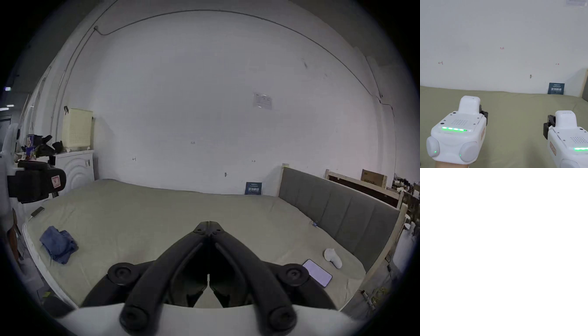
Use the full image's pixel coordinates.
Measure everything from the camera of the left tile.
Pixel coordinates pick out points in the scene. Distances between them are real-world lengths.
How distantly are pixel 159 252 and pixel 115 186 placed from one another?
1.005m

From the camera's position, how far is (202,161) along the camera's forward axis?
3.897 ft

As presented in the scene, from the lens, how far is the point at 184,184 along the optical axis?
47.92 inches

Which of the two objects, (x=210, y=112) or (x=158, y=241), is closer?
(x=158, y=241)

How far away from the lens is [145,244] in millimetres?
425

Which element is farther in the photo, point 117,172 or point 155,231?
point 117,172

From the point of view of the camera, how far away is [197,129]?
1.145 m

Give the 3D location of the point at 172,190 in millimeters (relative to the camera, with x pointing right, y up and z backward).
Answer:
(-362, -215, -1154)

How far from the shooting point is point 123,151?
117.4cm

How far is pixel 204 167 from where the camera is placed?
1196 mm

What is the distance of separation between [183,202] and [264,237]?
0.627m

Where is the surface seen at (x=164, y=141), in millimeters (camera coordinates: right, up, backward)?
(-456, 270, -1160)

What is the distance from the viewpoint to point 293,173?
0.944 metres

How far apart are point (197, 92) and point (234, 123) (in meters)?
0.484

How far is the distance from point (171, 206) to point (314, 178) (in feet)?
3.363

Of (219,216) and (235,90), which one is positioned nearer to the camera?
(219,216)

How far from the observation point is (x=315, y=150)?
1.158 m
